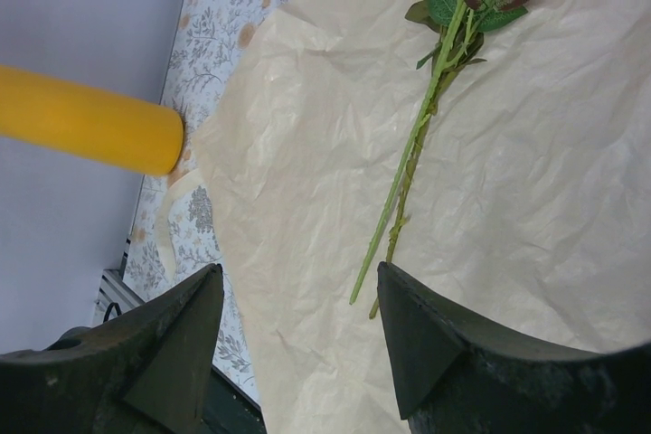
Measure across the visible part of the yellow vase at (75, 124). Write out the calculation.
True span ≈ 10.6 cm
Endpoints: (68, 152), (86, 86)
Span in pixels = √((86 - 68)² + (152 - 86)²) = 68 px
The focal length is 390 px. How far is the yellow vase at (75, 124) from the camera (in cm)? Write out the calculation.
Distance = focal length · true span / span in pixels = 390 · 10.6 / 68 = 60.8 cm
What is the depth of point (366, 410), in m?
0.35
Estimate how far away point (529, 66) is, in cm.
29.4
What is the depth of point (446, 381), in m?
0.08
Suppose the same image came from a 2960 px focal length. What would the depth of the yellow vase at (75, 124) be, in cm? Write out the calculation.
Distance = focal length · true span / span in pixels = 2960 · 10.6 / 68 = 461.4 cm
